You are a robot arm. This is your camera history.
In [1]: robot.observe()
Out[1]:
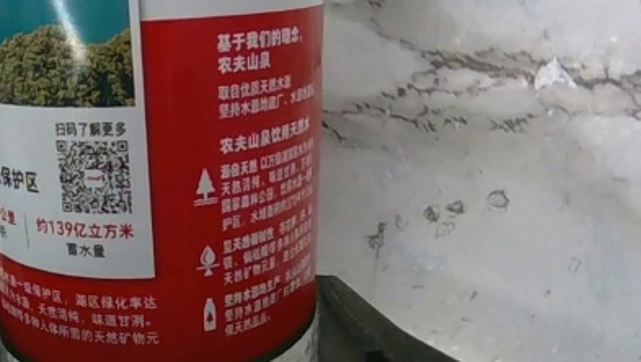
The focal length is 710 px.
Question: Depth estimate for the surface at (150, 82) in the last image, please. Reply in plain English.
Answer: From the lens, the surface at (150, 82) in the last image is about 8.9 centimeters away.

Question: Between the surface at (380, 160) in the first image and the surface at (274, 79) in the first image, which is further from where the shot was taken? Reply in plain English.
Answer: Looking at the surface at (274, 79) in the first image and the surface at (380, 160) in the first image, the one further back is the surface at (380, 160) in the first image.

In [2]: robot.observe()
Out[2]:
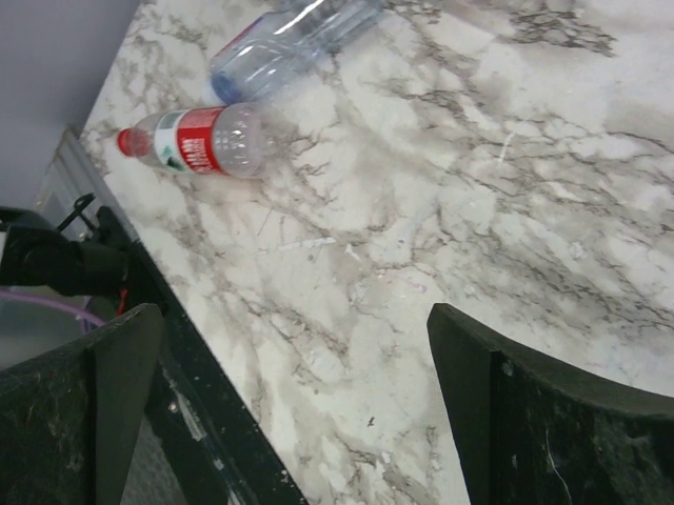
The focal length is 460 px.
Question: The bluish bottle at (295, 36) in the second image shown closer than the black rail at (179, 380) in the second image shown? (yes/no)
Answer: Yes.

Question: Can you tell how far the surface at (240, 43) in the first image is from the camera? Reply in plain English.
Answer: From the look of it, the surface at (240, 43) in the first image is 9.4 centimeters from the camera.

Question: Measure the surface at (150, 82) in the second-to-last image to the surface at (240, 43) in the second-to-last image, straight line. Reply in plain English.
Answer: The surface at (150, 82) in the second-to-last image and the surface at (240, 43) in the second-to-last image sit about 1.3 centimeters from each other.

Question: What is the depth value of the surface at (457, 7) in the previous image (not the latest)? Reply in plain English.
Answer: The camera is separated from the surface at (457, 7) in the previous image (not the latest) by 21.1 centimeters.

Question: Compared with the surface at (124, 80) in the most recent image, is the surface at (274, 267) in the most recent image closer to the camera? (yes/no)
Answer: Yes.

